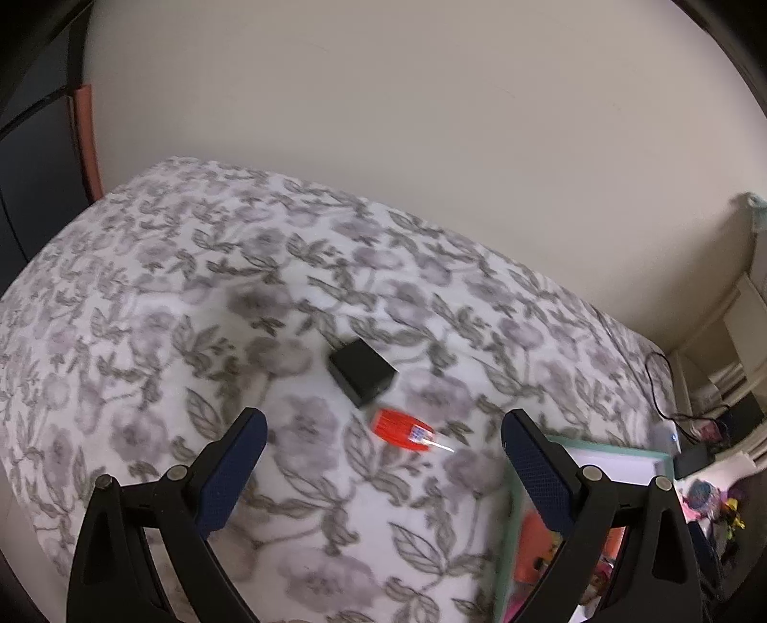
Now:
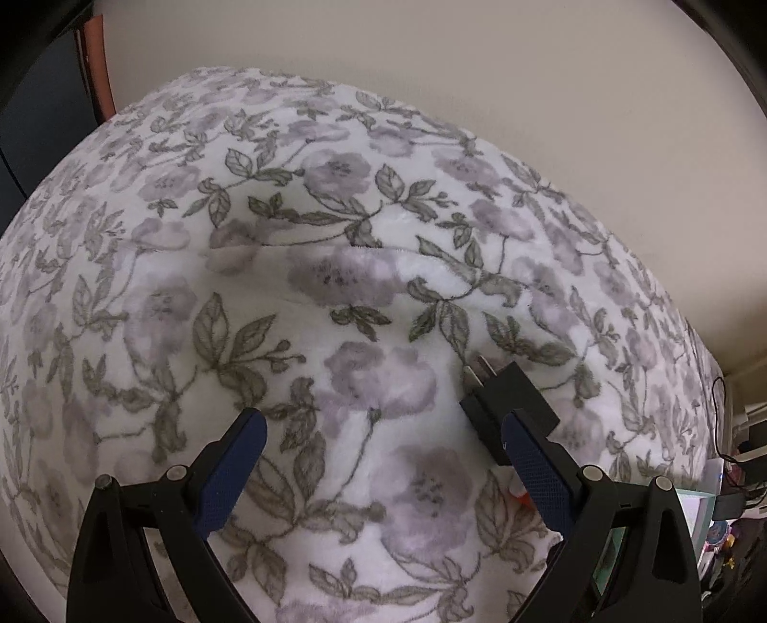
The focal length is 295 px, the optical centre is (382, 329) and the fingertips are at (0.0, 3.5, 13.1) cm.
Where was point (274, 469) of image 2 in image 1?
[210, 408]
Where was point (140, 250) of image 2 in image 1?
[139, 292]
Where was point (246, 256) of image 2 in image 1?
[204, 294]
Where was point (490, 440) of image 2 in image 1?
[349, 393]
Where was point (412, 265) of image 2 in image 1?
[301, 293]
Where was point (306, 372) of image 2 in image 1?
[234, 354]
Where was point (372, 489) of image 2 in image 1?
[268, 421]
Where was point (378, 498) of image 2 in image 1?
[272, 427]
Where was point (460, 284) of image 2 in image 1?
[331, 300]
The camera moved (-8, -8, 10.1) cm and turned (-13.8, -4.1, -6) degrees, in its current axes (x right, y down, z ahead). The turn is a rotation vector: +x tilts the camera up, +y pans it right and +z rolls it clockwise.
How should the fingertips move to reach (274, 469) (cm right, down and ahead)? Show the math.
Same point in image 1: (210, 408)
Lens distortion: large, but it has little effect on this depth
With the camera's turn undone = (210, 408) rotated by (13.8, 4.1, 6) degrees = (238, 318)
Shift in y = 318 - 469 = -151 px
Pixels from centre = 318 - 329 = -11 px
Depth = (focal length * move down - pixels from centre * move ahead) / shift = (295 * (-8) - (-11) * 10.1) / (-151) = (-2360 - (-111.1)) / (-151) = -2248.9 / (-151) = 14.9 cm
Right of the camera ~ -6.2 cm
Down from the camera ~ 8.1 cm
Offset = (right, down, depth) - fingertips = (-6.2, 8.1, 14.9) - (0.0, 3.5, 13.1) = (-6.2, 4.6, 1.8) cm
Would closing now pinch that exact spot? no
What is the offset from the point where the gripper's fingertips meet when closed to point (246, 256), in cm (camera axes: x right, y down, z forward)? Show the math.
Same point in image 1: (204, 294)
Lens distortion: too large to triangulate
Estimated depth ~ 17.9 cm
Right of the camera ~ -9.2 cm
Down from the camera ~ -4.9 cm
Offset = (right, down, depth) - fingertips = (-9.2, -4.9, 17.9) - (0.0, 3.5, 13.1) = (-9.2, -8.4, 4.8) cm
Would closing now pinch that exact spot? no
